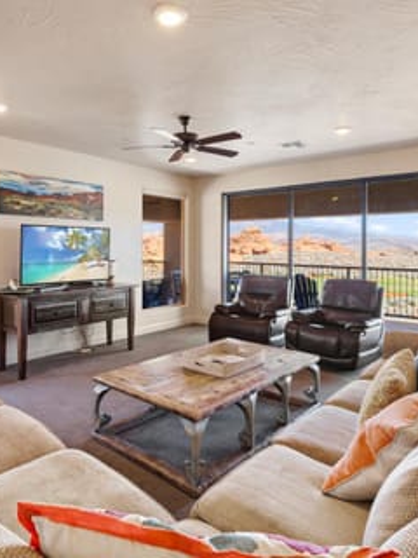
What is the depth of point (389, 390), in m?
1.67
